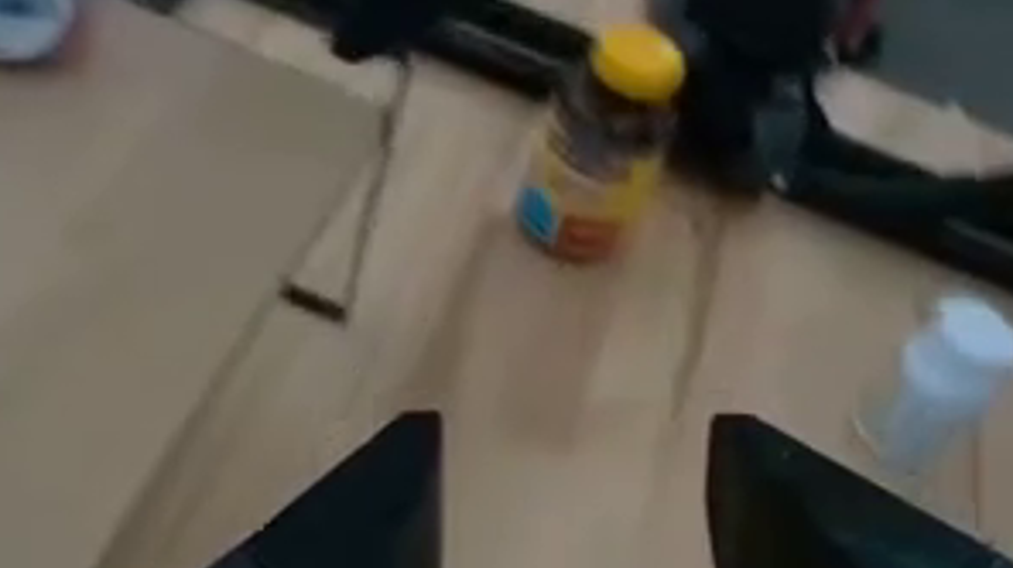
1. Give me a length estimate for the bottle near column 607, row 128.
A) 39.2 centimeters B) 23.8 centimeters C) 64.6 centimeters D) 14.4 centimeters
D
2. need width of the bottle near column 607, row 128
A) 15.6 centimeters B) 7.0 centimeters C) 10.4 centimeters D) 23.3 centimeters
B
